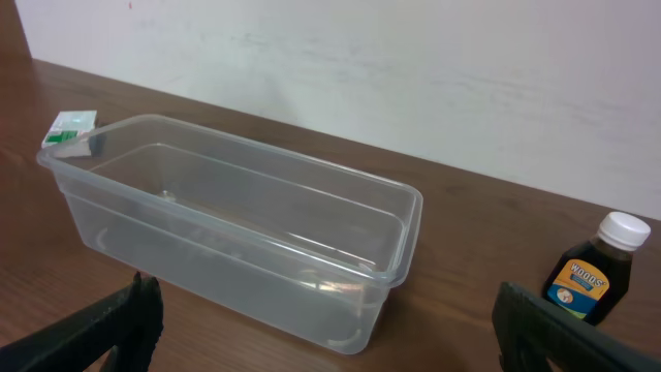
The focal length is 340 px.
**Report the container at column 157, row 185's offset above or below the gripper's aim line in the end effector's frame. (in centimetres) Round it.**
9 centimetres down

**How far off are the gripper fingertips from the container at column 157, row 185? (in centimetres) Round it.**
about 36 centimetres

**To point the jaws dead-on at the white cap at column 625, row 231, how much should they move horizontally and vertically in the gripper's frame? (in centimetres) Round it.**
24 centimetres to the right, 7 centimetres down

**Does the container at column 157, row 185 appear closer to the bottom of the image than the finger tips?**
no

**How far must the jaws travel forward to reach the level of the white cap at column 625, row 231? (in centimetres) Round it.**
about 16 centimetres

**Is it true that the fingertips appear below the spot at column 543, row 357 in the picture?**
no

